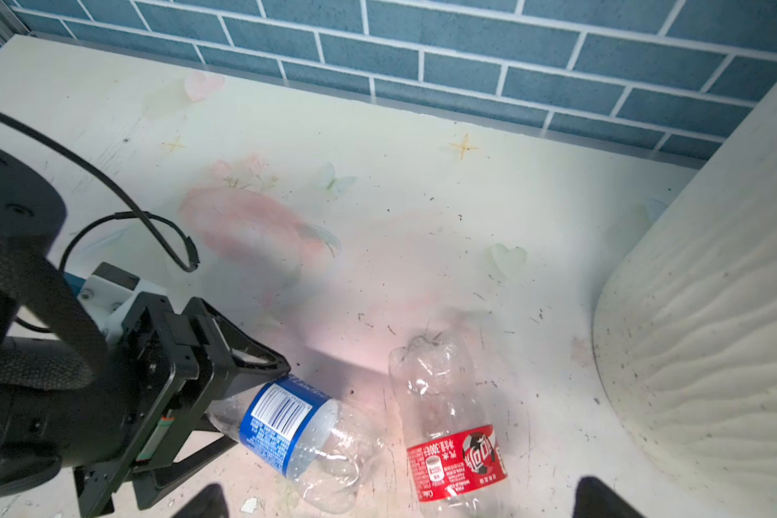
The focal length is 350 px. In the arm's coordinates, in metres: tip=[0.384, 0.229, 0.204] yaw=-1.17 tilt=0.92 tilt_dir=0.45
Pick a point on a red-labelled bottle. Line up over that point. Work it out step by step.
Red-labelled bottle: at (456, 461)
Where the gripper would land: (408, 486)
Gap right in the picture ≈ 0.031 m
Gap up in the picture ≈ 0.014 m
Picture right, in the arm's axes = (cos(yaw), sin(yaw)) = (cos(-1.17), sin(-1.17)) = (0.390, -0.921)
Picture up, in the arm's axes = (-sin(yaw), cos(yaw)) = (0.921, 0.390)
Move = gap right × picture right + gap up × picture up = 0.031 × (0.390, -0.921) + 0.014 × (0.921, 0.390) = (0.025, -0.023) m
New position = tip + move = (0.384, 0.229) + (0.025, -0.023) = (0.409, 0.206) m
Length of the move = √(0.025² + (-0.023)²) = 0.034 m
Lined up before the move (within 0.02 m)? 0.034 ≥ 0.02, so no
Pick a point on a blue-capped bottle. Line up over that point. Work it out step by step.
Blue-capped bottle: at (302, 429)
Where the gripper would land: (408, 486)
Gap right in the picture ≈ -0.066 m
Gap up in the picture ≈ 0.032 m
Picture right, in the arm's axes = (cos(yaw), sin(yaw)) = (cos(-1.17), sin(-1.17)) = (0.390, -0.921)
Picture up, in the arm's axes = (-sin(yaw), cos(yaw)) = (0.921, 0.390)
Move = gap right × picture right + gap up × picture up = -0.066 × (0.390, -0.921) + 0.032 × (0.921, 0.390) = (0.004, 0.073) m
New position = tip + move = (0.384, 0.229) + (0.004, 0.073) = (0.388, 0.302) m
Length of the move = √(0.004² + 0.073²) = 0.073 m
Lined up before the move (within 0.02 m)? 0.073 ≥ 0.02, so no
